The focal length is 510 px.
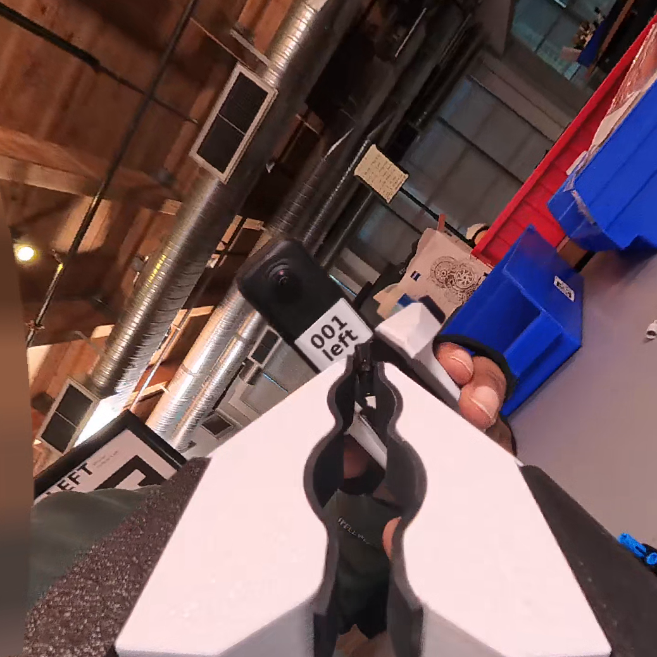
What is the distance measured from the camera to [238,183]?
4045 mm

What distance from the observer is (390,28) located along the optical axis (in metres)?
5.48

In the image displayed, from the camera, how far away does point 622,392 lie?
0.31 m

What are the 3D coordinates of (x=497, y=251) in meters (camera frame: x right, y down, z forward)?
(0.281, -0.114, 0.838)

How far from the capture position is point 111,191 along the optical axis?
3909 mm

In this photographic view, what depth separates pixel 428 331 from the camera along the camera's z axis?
183 millimetres

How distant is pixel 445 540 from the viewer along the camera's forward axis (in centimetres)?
7.3

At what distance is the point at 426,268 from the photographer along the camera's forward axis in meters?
1.32

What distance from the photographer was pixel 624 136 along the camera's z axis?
0.45 meters

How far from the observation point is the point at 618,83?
786mm
